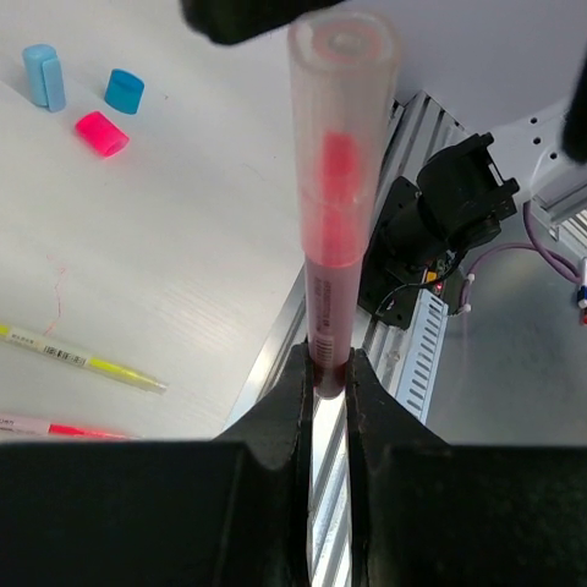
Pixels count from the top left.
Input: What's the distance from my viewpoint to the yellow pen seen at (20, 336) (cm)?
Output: 29.0
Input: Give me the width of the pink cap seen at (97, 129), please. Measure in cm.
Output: 2.3
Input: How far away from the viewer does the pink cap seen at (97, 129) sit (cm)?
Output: 37.0
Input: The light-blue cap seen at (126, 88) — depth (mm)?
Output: 385
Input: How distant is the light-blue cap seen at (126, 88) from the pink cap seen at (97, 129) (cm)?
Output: 4.4
